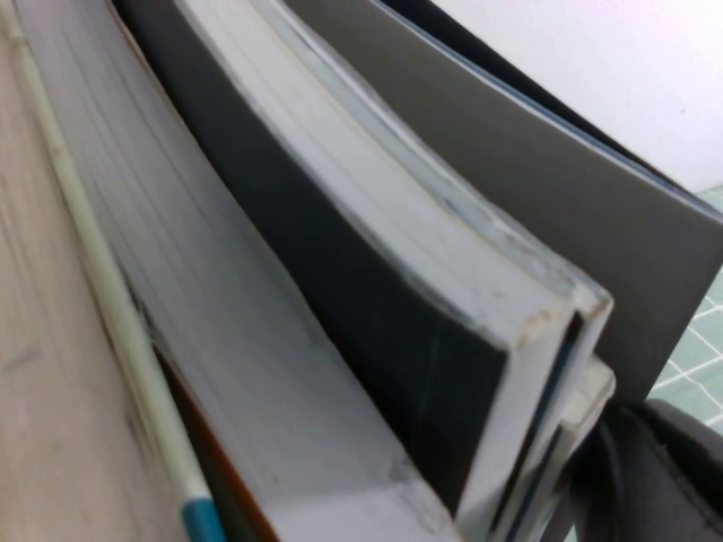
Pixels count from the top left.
Say how far pixel column 6, row 227 is from pixel column 589, row 451. (Unit: inches) Answer in JSON.
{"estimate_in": 3.6}
If you measured straight from pixel column 684, row 385 to pixel column 635, row 105 with a ruler, what would you get, in inches? Answer in JSON.
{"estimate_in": 8.5}
Of pixel column 684, row 385 and pixel column 157, row 244, which lies nearer to the camera? Answer in JSON.
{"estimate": "pixel column 157, row 244"}
I want to know how far pixel column 157, row 244 is from pixel column 656, row 429. (Unit: inches) Answer in JSON.
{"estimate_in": 3.1}
Could you estimate how far pixel column 6, row 227 is from the camera, in inches? Answer in JSON.
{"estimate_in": 3.8}
what is distance of pixel column 589, row 451 to the camera
(Unit: inches) Answer in JSON.
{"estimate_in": 4.2}
Depth estimate for pixel column 656, row 429, please. (Unit: inches) Answer in JSON.
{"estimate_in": 4.0}
Please tell me the depth of pixel column 635, row 105 as seen from the camera. (Unit: inches) Answer in JSON.
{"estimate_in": 19.8}
